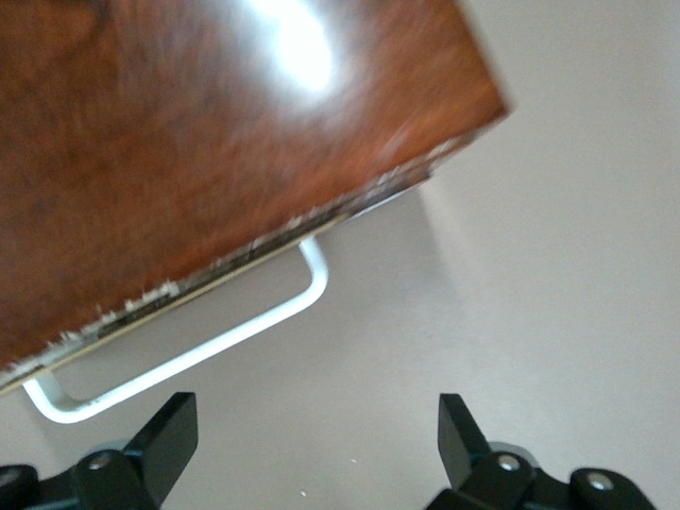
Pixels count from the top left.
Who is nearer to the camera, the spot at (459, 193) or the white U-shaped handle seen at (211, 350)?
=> the white U-shaped handle seen at (211, 350)
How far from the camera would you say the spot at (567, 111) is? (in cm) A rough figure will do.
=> 35 centimeters
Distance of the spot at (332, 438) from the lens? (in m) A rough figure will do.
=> 0.37 meters
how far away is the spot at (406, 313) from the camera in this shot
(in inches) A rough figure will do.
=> 14 inches
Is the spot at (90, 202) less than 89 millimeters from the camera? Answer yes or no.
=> no
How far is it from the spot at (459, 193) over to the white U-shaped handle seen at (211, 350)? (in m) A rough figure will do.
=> 0.25 meters
